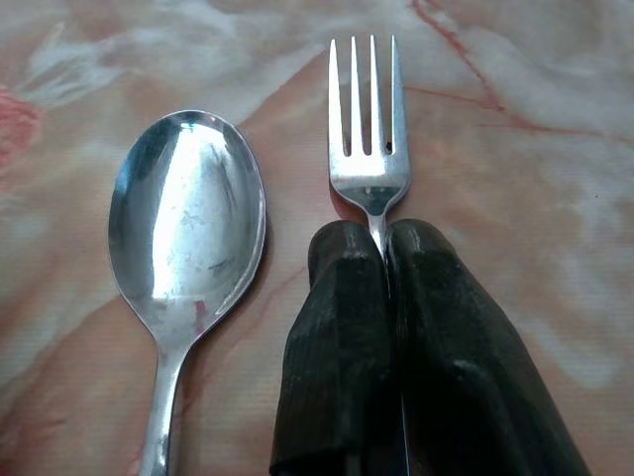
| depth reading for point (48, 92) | 14cm |
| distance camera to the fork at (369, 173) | 12cm |
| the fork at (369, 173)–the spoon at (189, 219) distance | 5cm |
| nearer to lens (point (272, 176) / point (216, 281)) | Point (216, 281) |
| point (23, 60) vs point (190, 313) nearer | Point (190, 313) |
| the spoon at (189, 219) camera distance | 10cm |
